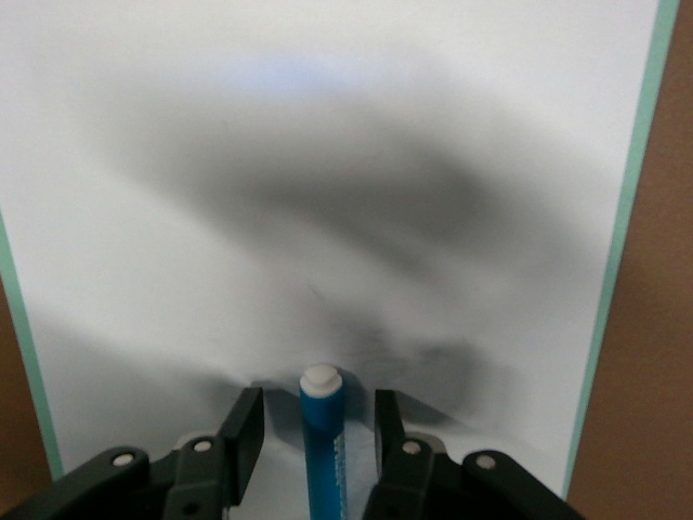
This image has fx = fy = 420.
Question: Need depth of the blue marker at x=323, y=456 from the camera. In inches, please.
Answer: Roughly 5.9 in.

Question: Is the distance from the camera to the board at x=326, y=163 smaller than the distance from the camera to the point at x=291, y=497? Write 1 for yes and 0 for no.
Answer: 1

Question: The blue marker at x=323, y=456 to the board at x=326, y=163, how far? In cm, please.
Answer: Roughly 10.2 cm.

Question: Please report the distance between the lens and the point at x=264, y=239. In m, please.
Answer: Roughly 0.144 m.

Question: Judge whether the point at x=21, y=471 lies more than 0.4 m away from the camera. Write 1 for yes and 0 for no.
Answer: 0

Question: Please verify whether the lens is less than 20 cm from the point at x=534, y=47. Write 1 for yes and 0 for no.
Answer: 1

